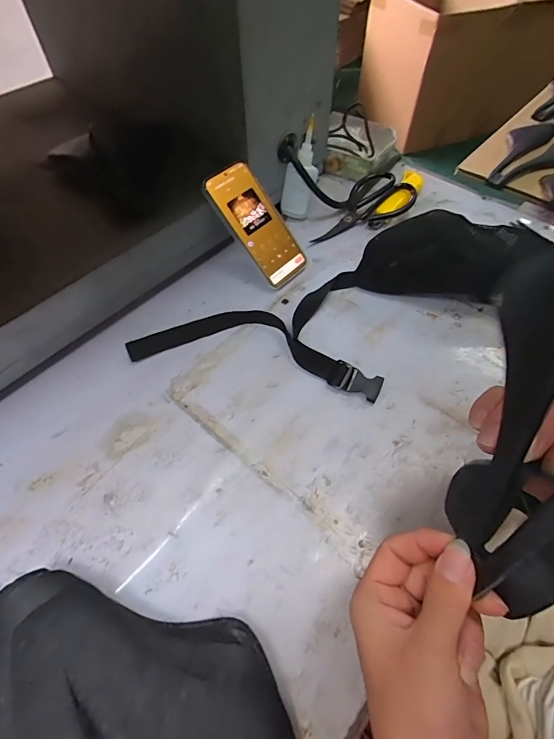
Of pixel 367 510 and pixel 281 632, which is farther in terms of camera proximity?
pixel 367 510

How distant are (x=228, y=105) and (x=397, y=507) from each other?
1.791 feet

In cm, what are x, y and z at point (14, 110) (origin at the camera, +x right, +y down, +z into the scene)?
(-44.6, -44.0, 66.0)

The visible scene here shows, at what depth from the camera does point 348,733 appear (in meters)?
0.284

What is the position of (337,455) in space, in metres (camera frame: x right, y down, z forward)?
(0.063, 0.089, 0.404)

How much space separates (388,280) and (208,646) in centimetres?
43.9

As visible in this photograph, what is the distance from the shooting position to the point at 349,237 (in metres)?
0.599

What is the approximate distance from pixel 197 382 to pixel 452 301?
1.146 ft

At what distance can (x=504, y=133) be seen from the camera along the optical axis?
0.713 m

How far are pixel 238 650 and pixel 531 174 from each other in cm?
78.2

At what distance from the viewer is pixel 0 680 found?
28.3 centimetres

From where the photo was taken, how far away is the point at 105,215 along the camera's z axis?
497 millimetres

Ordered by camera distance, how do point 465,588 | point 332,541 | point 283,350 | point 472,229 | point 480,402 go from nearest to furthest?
1. point 465,588
2. point 480,402
3. point 332,541
4. point 283,350
5. point 472,229

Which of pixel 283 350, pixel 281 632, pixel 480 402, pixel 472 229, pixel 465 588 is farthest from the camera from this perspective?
pixel 472 229

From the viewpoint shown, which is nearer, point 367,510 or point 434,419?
point 367,510

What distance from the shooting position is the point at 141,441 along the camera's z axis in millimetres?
416

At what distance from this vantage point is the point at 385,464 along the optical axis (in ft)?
1.307

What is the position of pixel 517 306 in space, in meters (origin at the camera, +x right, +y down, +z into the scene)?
(0.136, -0.035, 0.220)

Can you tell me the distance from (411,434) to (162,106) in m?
0.622

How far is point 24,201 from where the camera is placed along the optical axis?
50.2 cm

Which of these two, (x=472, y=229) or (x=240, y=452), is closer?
(x=240, y=452)

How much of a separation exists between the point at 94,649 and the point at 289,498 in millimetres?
193

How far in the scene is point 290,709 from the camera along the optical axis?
0.295 metres
